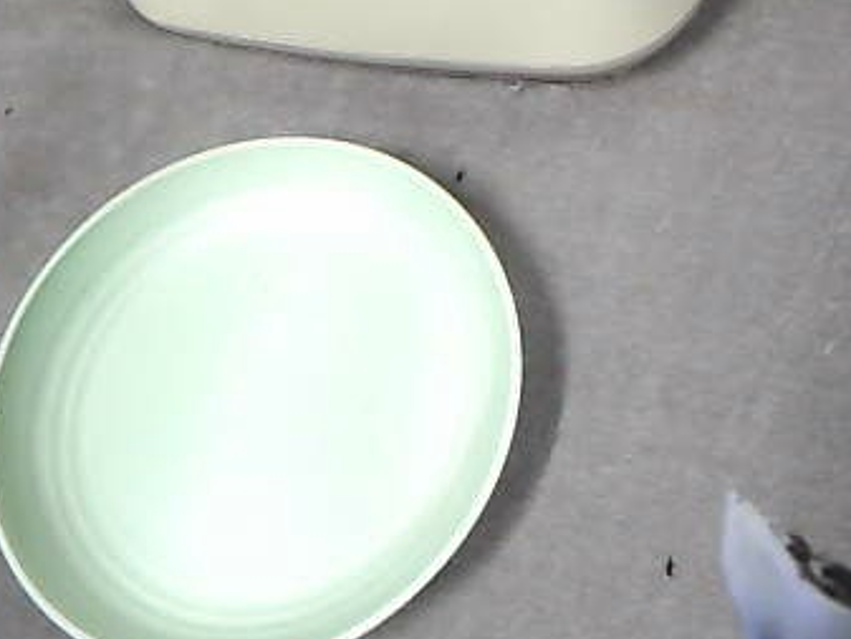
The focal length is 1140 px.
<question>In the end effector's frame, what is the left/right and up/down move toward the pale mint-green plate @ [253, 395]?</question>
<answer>3.4 centimeters to the left and 10.1 centimeters down</answer>
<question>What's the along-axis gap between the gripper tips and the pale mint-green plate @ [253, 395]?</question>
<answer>Around 26.5 centimeters</answer>
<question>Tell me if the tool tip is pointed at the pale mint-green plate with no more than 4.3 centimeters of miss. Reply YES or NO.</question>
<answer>NO</answer>
